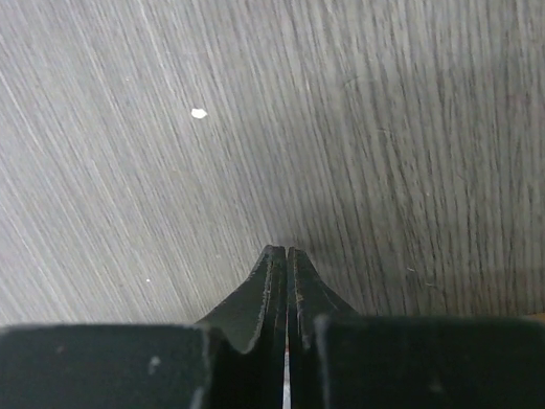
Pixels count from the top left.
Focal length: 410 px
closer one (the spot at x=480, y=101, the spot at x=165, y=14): The spot at x=480, y=101.
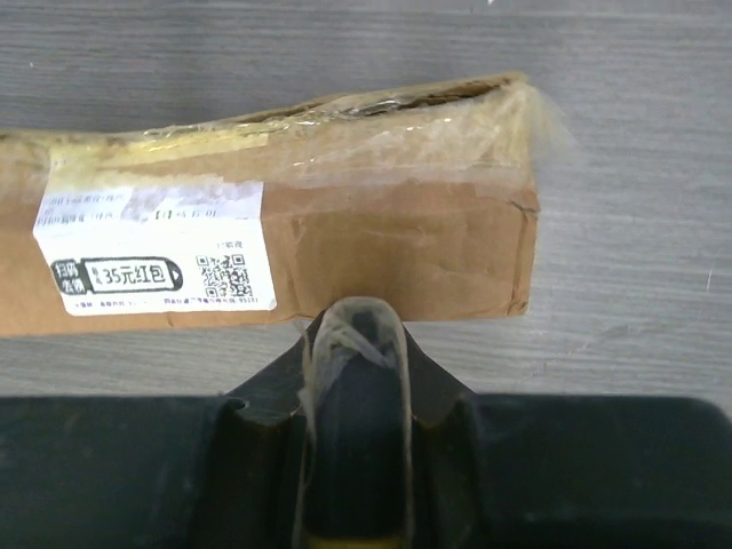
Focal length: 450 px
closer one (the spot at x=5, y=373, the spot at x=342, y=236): The spot at x=342, y=236.
